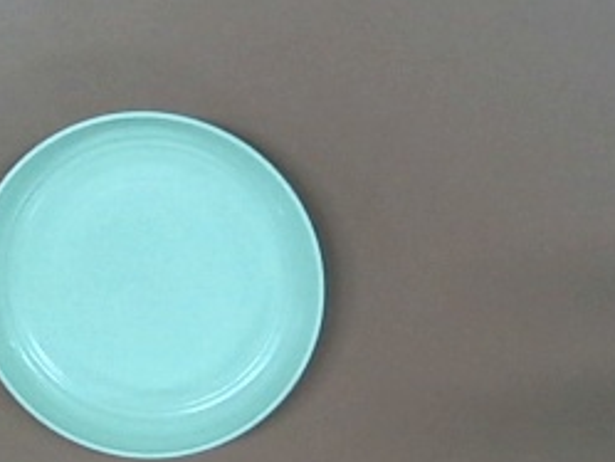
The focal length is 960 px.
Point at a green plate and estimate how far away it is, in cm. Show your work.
Position in the image: (146, 285)
Endpoints: (146, 112), (146, 458)
Size in pixels = 458 - 112 = 346 px
Actual size ~ 20.0 cm
Depth = focal length * actual size / size in pixels = 960 * 20.0 / 346 = 55.5 cm
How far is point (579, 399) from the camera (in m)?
0.568
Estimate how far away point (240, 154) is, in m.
0.522
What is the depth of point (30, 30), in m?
0.531
